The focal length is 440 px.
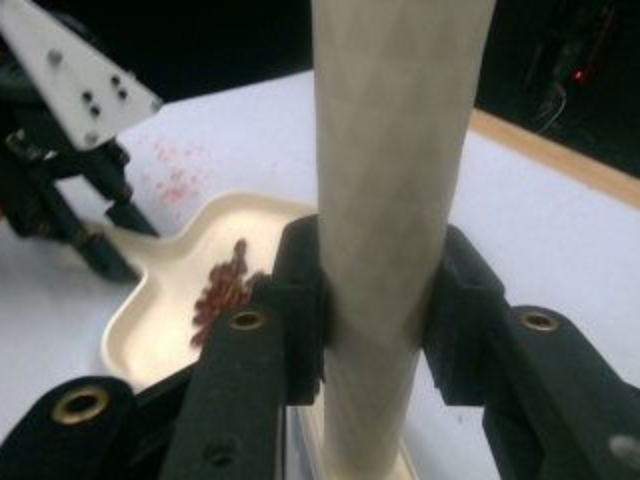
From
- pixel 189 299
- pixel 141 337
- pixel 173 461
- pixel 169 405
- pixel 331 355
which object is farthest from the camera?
pixel 189 299

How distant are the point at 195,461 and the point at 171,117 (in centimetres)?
50.1

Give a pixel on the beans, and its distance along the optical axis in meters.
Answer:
(223, 287), 0.290 meters

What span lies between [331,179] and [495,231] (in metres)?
0.317

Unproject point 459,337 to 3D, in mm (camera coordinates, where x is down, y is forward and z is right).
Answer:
(17, 77, 25)

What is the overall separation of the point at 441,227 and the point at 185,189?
0.343 m

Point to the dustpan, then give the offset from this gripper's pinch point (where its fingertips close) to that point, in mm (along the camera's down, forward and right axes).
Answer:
(159,323), offset (45, 158, -111)

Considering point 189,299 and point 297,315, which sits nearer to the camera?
point 297,315

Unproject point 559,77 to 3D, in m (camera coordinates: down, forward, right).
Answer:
(-0.647, 1.682, 0.948)

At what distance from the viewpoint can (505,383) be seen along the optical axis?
0.070 m

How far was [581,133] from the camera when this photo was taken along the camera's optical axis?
178.6 centimetres

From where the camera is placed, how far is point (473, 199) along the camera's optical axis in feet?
1.275

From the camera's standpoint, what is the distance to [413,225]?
7.1 centimetres

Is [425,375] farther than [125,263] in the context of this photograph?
No

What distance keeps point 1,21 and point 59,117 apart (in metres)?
0.039

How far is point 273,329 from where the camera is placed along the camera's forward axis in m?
0.069

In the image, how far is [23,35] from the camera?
0.176m

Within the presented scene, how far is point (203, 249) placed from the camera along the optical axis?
0.318 metres

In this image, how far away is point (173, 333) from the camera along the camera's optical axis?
26.5 centimetres
